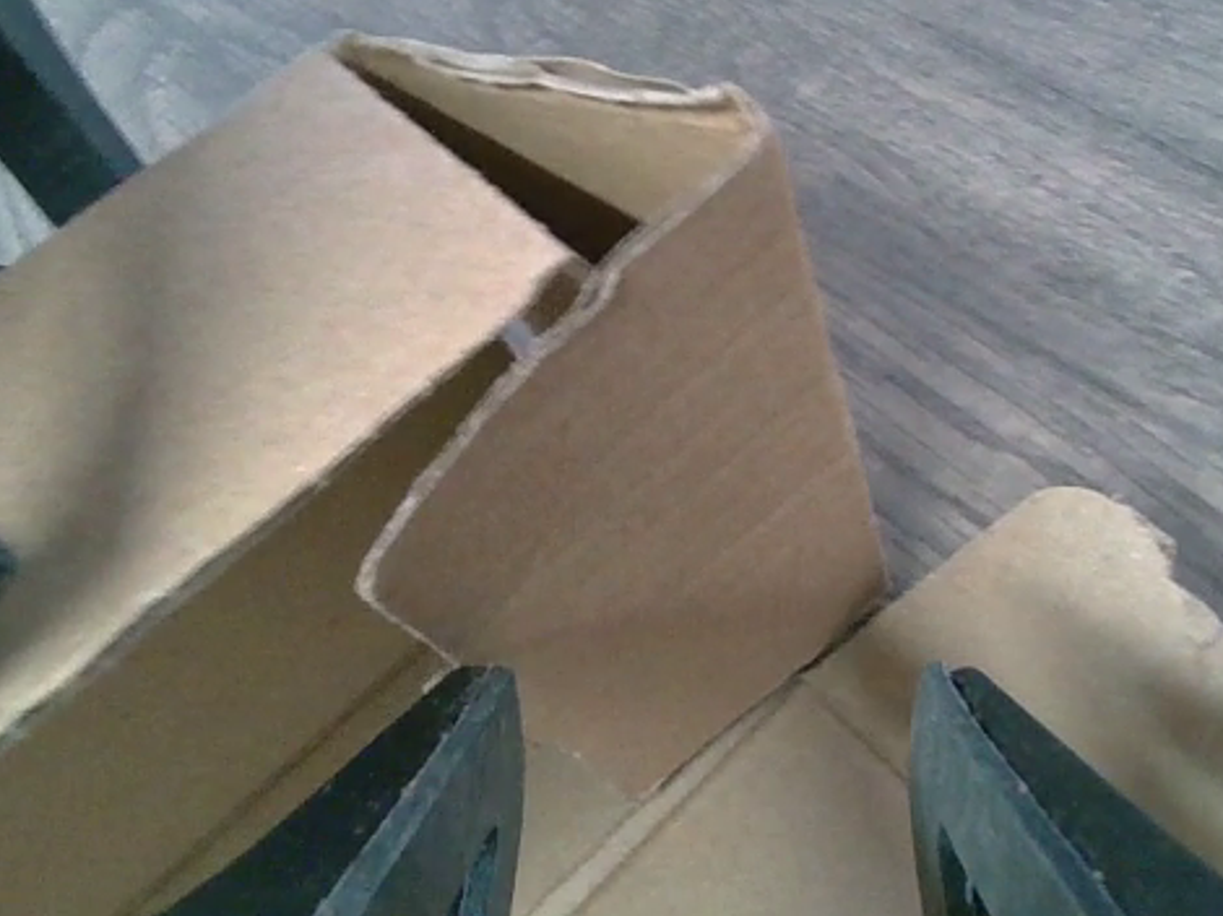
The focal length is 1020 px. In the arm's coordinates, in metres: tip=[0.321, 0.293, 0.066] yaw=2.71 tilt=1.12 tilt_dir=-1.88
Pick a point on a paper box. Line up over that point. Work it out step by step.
Paper box: pixel (461, 323)
Spot straight below the gripper: (806, 854)
Error right in the picture ≈ -0.011 m
Error up in the picture ≈ 0.018 m
Picture right, in the arm's axes = (cos(yaw), sin(yaw)) = (cos(2.71), sin(2.71)) = (-0.908, 0.418)
Picture up, in the arm's axes = (-sin(yaw), cos(yaw)) = (-0.418, -0.908)
Move = error right * picture right + error up * picture up = -0.011 * (-0.908, 0.418) + 0.018 * (-0.418, -0.908) = (0.002, -0.021) m
New position = tip + move = (0.321, 0.293) + (0.002, -0.021) = (0.323, 0.272) m
Distance to move = sqrt(0.002^2 + (-0.021)^2) = 0.021 m
Already lined up (within 0.02 m)? 0.021 >= 0.02, so no
